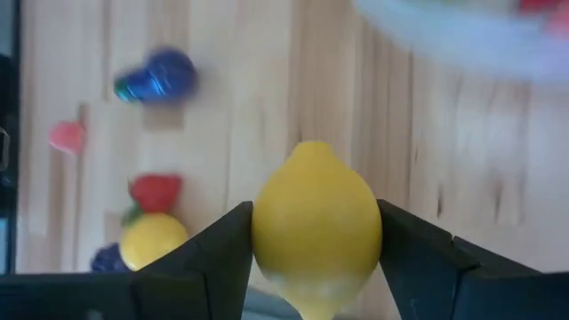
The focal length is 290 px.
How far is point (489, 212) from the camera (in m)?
0.15
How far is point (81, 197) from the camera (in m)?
0.28
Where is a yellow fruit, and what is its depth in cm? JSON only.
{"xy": [316, 219], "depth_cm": 8.2}
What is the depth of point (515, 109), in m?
0.15
